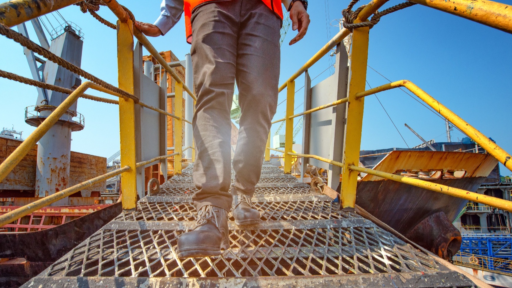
**Question:** How much extra distance from the camera does pixel [220, 55] have compared with the brown leather work boot at pixel [205, 234]? Roughly is fine.
**Answer:** Looks like 8 inches.

**Question:** Tell me the distance from the viewpoint to pixel [206, 9]. Roughly is fine.
**Answer:** 44 inches or so.

**Question:** Distance of pixel [215, 145] from the lens? Roughly is fine.
**Answer:** Close to 42 inches.

**Question:** how far the brown leather work boot at pixel [205, 234] from pixel [206, 9]
Roughly is fine.
**Answer:** Roughly 35 inches.

**Question:** Depth estimate for pixel [220, 98], please. Roughly is fine.
**Answer:** Roughly 44 inches.

